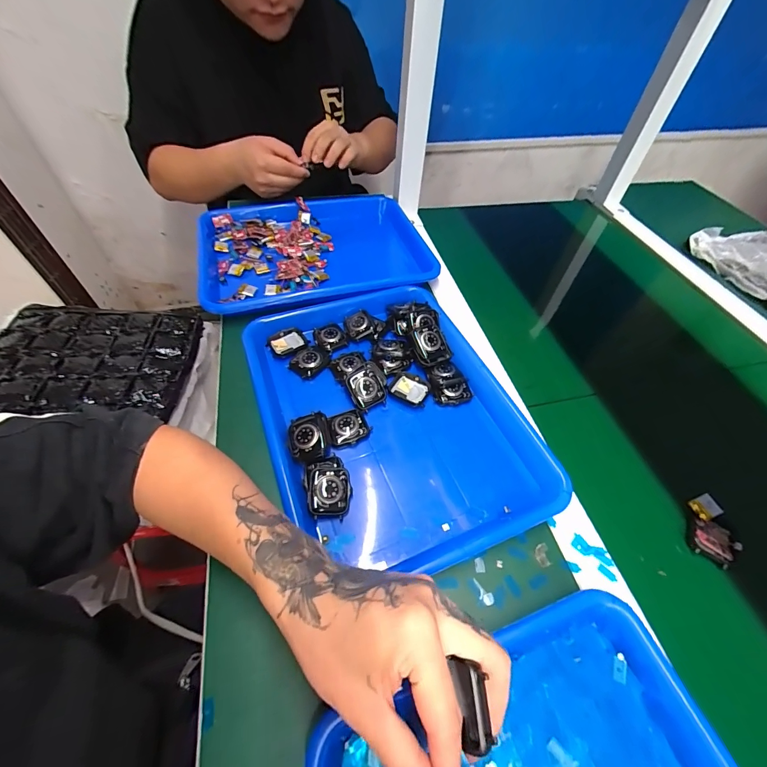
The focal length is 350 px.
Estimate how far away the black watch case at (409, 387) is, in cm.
41.1
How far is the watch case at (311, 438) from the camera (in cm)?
35.3
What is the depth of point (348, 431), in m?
0.365
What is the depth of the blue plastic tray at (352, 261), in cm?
56.4
